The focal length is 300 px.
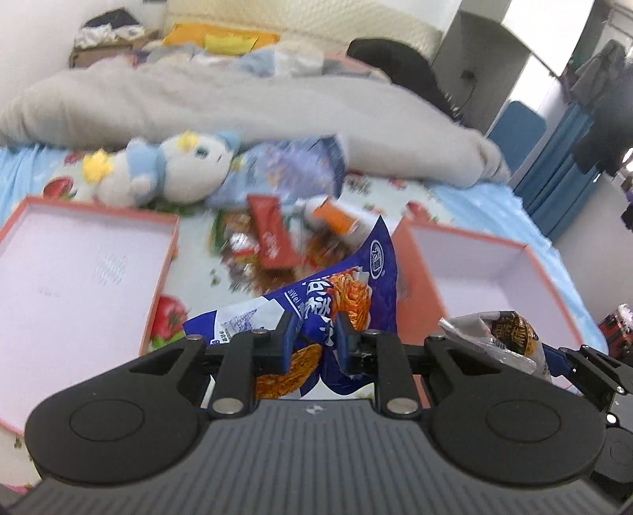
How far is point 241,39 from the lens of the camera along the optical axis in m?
1.24

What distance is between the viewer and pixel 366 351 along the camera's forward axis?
9.7cm

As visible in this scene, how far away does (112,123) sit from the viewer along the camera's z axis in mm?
447

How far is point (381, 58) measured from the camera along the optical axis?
3.492 ft

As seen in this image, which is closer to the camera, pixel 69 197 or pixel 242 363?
pixel 242 363

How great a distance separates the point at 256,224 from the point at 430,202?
47.2 cm

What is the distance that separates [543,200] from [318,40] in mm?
2157

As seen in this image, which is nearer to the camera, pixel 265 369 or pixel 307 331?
pixel 265 369

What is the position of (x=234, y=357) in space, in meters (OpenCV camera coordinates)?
(-0.024, 0.033, 0.083)

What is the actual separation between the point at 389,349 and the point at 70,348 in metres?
0.36

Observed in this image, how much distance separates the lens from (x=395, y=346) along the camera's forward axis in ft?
0.30

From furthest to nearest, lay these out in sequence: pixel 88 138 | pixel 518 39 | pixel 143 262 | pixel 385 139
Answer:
pixel 518 39 → pixel 385 139 → pixel 88 138 → pixel 143 262

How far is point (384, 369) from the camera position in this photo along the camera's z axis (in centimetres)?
7.8

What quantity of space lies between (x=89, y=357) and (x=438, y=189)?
852 mm

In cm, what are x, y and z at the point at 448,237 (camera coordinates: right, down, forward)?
(22.1, -1.9, 46.0)

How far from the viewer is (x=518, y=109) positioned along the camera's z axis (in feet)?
4.80

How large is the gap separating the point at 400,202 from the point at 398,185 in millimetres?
75

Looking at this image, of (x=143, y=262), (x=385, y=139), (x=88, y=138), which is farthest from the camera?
(x=385, y=139)

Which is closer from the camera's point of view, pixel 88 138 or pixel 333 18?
pixel 88 138

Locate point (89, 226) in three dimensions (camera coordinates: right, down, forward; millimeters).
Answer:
(-357, -36, 364)

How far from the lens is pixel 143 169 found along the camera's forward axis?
37.5 cm

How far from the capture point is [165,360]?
0.263ft

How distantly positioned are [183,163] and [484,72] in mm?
2269
